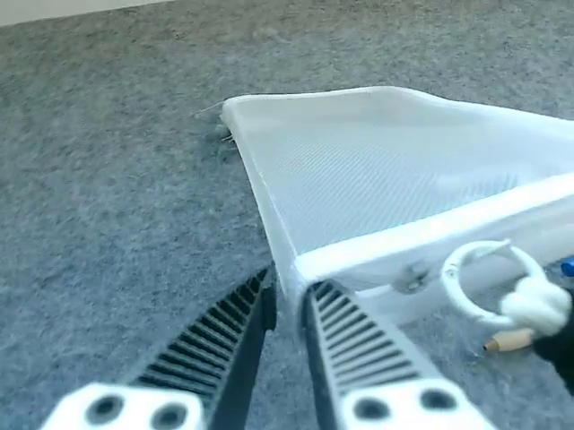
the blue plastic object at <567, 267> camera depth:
22.2 cm
